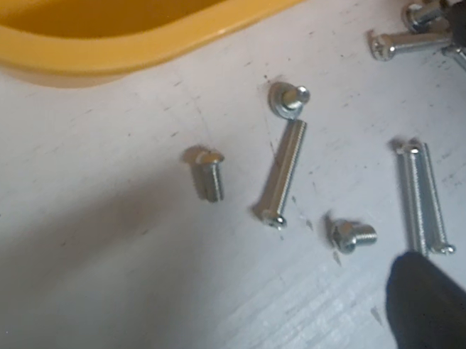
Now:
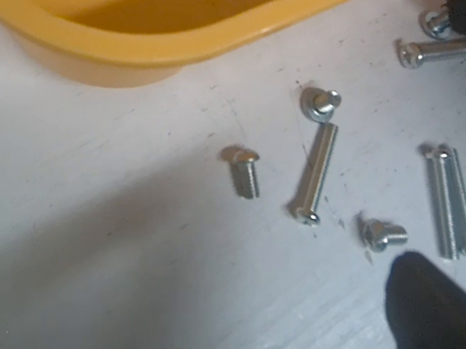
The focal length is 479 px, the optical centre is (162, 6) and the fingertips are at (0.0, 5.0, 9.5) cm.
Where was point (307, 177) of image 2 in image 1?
[274, 177]
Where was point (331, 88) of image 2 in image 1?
[300, 84]
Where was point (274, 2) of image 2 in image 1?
out of view
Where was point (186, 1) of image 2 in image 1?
out of view
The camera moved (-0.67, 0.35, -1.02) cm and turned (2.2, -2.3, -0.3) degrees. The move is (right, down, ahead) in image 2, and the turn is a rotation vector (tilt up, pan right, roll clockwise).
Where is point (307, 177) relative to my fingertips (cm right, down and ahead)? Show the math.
Match in image 1: (274, 177)
Lens distortion: small
With the camera's turn undone = (274, 177) rotated by (-2.2, 2.3, 0.3) degrees = (295, 201)
Disparity in y = 201 - 177 = 24 px
Pixels from centre = 201 - 6 = 195 px
Depth = (focal length * move down - pixels from centre * move ahead) / disparity = (479 * 0.35 - 195 * (-1.02)) / 24 = (167.65 - (-198.9)) / 24 = 366.55 / 24 = 15.3 cm
Right of the camera: about 4.6 cm
Down from the camera: about 5.1 cm
Offset = (right, down, depth) - fingertips = (4.6, 5.1, 15.3) - (0.0, 5.0, 9.5) = (4.6, 0.1, 5.8) cm
Would closing now pinch that exact spot? no
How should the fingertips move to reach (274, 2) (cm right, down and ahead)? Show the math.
Match in image 1: out of view, so can't triangulate
Depth by eye: about 10.3 cm
Right of the camera = (x - centre x) * depth / focal length = (274 - 162) * 10.3 / 479 = 2.4 cm
Down from the camera = (y - centre y) * depth / focal length = (2 - 6) * 10.3 / 479 = -0.1 cm
Offset = (right, down, depth) - fingertips = (2.4, -0.1, 10.3) - (0.0, 5.0, 9.5) = (2.4, -5.1, 0.8) cm
Would closing now pinch that exact spot? no
